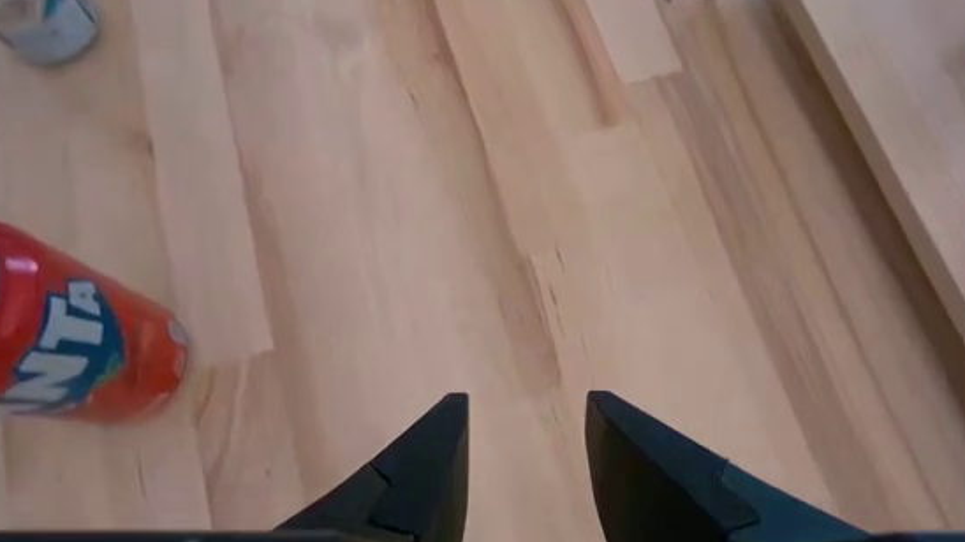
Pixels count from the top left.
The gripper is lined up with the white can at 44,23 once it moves 253mm left and 96mm up.
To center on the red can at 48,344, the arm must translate left.
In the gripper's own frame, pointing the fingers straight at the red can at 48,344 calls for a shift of 161mm left and 23mm down.
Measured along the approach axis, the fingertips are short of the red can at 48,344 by 84mm.
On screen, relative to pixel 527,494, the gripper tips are higher.
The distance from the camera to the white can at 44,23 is 314mm.
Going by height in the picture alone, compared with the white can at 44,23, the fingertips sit lower.
